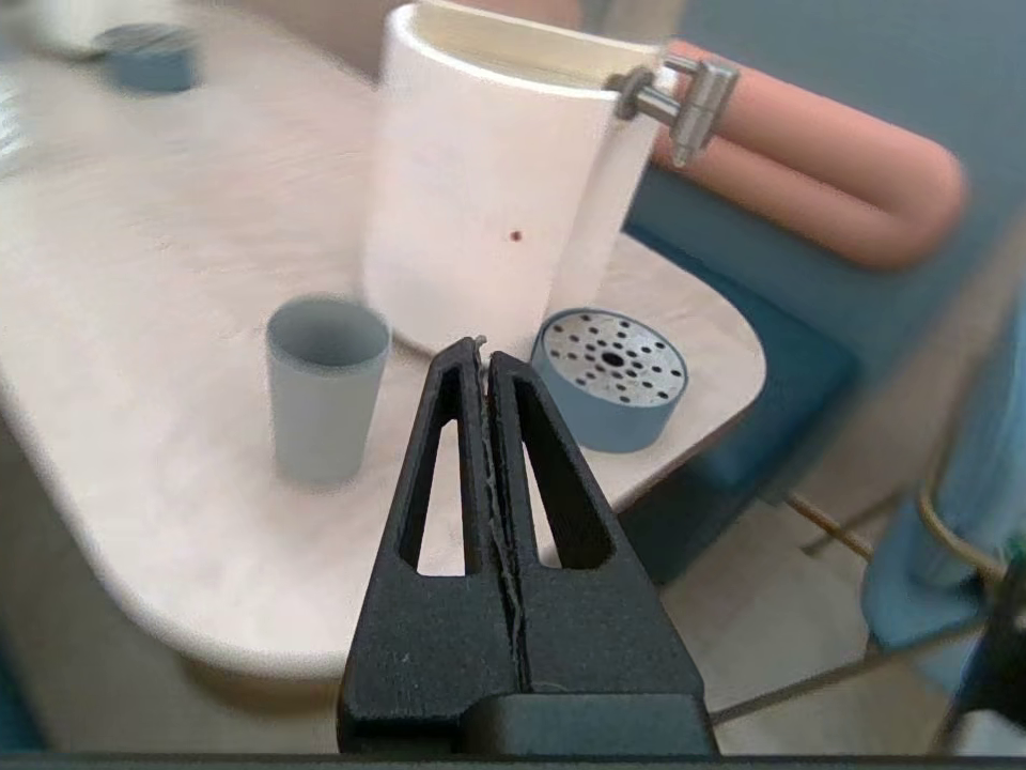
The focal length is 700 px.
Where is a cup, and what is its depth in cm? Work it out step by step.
Location: (329, 335)
Edges: (293, 479), (338, 296)
Size in the image = sqrt((338 - 293)^2 + (479 - 296)^2) = 188 px
Real size ≈ 12.7 cm
Depth = focal length * real size / size in the image = 700 * 12.7 / 188 = 47.3 cm
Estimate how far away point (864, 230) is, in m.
1.203
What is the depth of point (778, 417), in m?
1.154
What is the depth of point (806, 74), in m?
1.205
